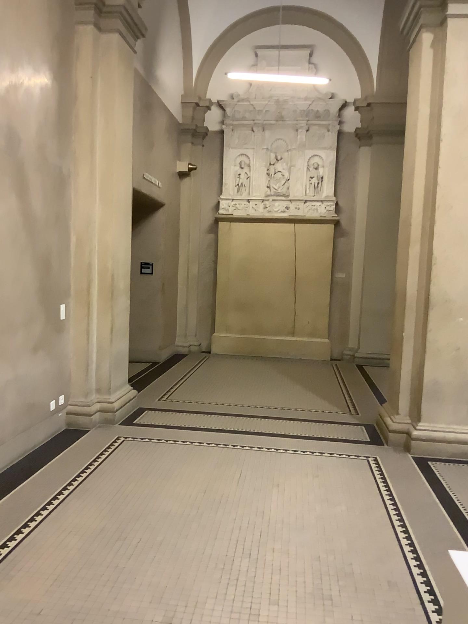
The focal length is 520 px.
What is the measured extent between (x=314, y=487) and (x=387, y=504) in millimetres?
538

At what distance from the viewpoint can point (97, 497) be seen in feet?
11.8

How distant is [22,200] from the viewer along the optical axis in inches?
163

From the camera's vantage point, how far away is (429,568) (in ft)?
9.24

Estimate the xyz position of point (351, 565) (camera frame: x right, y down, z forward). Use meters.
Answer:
(0.65, 1.44, 2.88)

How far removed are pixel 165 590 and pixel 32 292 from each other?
2740 mm

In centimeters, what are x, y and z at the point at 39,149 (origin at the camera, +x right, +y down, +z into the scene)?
(-167, -135, 447)

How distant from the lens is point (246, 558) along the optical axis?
9.53 ft

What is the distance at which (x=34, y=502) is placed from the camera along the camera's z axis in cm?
345

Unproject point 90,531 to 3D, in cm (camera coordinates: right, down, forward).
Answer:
(-86, 137, 313)

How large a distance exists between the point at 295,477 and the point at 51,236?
3086 mm

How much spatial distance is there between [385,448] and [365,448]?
7.2 inches

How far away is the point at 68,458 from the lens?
4.23 m

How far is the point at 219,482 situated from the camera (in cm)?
391

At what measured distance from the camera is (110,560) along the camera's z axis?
2836mm

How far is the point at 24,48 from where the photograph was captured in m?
4.06
